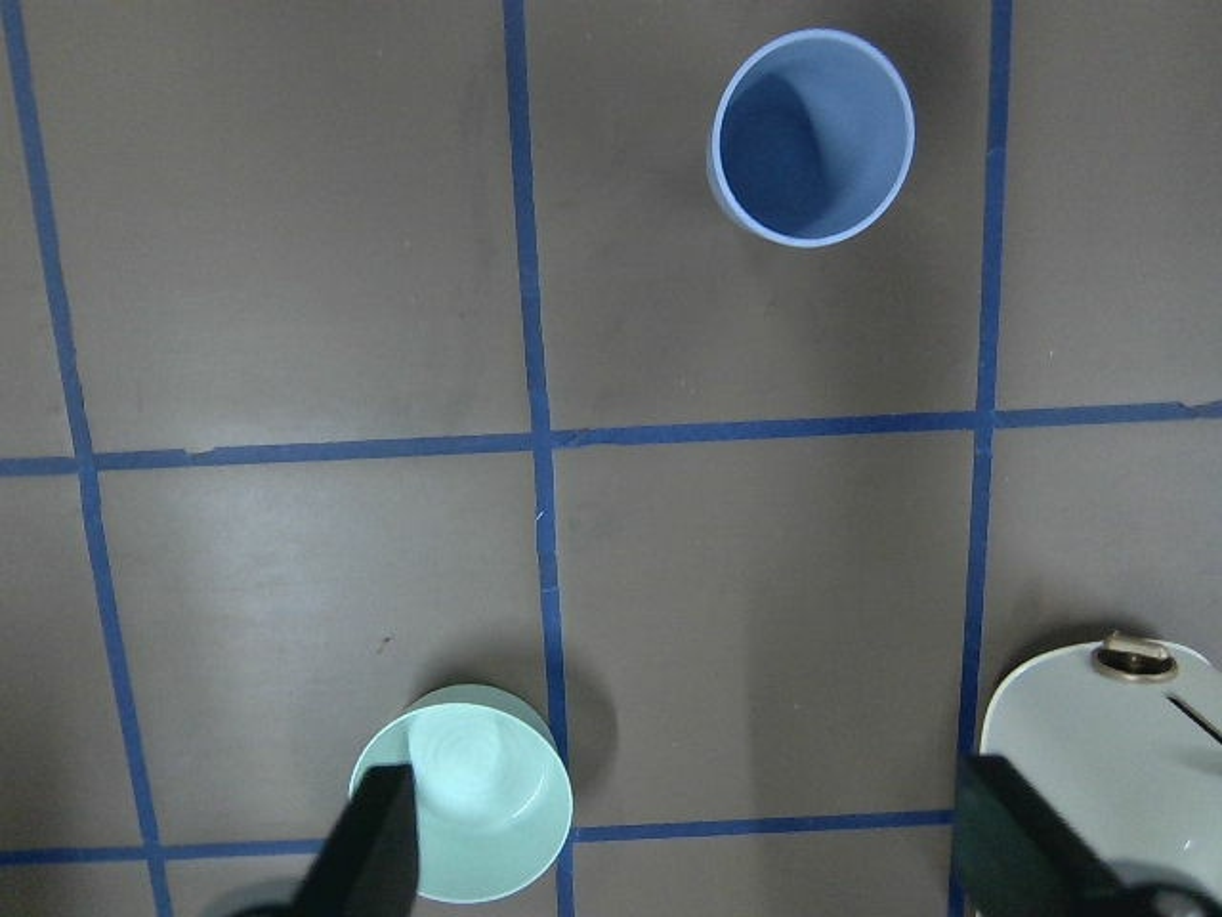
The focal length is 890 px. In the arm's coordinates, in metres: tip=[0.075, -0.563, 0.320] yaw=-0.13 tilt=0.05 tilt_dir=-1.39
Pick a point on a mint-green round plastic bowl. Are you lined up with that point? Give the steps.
Mint-green round plastic bowl: pixel (493, 793)
Going straight down, the gripper lands at: (632, 477)
Offset right in the picture ~ -0.085 m
Offset up in the picture ~ -0.187 m
Picture right, in the arm's axes = (cos(yaw), sin(yaw)) = (cos(-0.13), sin(-0.13)) = (0.992, -0.130)
Picture up, in the arm's axes = (-sin(yaw), cos(yaw)) = (0.130, 0.992)
Move = offset right * picture right + offset up * picture up = -0.085 * (0.992, -0.130) + (-0.187) * (0.130, 0.992) = (-0.109, -0.174) m
New position = tip + move = (0.075, -0.563) + (-0.109, -0.174) = (-0.034, -0.737) m
Distance to move = sqrt((-0.109)**2 + (-0.174)**2) = 0.205 m
Lined up (within 0.02 m)? 0.205 >= 0.02, so no
